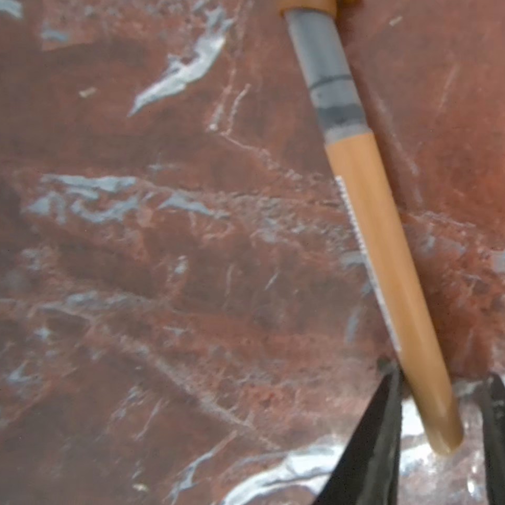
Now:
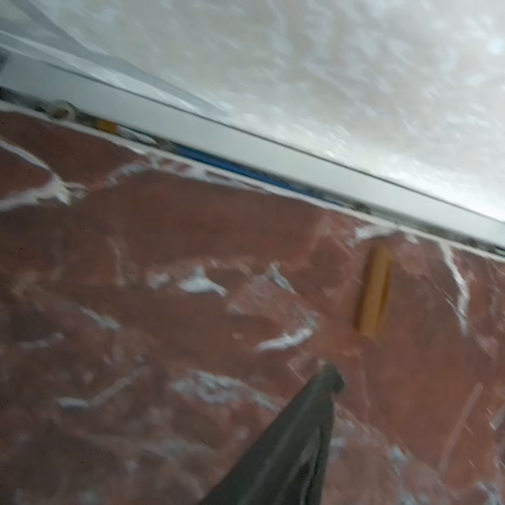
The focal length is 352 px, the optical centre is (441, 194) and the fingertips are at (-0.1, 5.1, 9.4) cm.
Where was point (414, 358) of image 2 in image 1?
out of view
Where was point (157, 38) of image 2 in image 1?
out of view
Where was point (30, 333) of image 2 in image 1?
out of view
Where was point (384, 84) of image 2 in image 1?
out of view
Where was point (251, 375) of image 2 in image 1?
[147, 161]
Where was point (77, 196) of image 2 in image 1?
out of view
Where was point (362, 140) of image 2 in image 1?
out of view
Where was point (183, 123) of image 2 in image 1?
out of view
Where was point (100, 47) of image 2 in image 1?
out of view
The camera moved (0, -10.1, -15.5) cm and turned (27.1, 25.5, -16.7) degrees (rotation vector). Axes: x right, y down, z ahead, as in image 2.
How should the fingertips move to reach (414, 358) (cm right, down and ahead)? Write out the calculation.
Match in image 1: out of view, so can't triangulate
Depth ≈ 24.6 cm
Right of the camera ≈ -1.9 cm
Down from the camera ≈ 10.8 cm
From the fingertips = (right, down, depth) - fingertips = (-1.9, 10.8, 24.6) - (-0.1, 5.1, 9.4) = (-1.8, 5.7, 15.2) cm
Between the fingers? no
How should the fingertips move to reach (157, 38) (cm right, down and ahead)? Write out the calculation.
Match in image 1: out of view, so can't triangulate
Depth ≈ 18.4 cm
Right of the camera ≈ -14.9 cm
Down from the camera ≈ -7.6 cm
From the fingertips = (right, down, depth) - fingertips = (-14.9, -7.6, 18.4) - (-0.1, 5.1, 9.4) = (-14.8, -12.7, 9.0) cm
Between the fingers? no
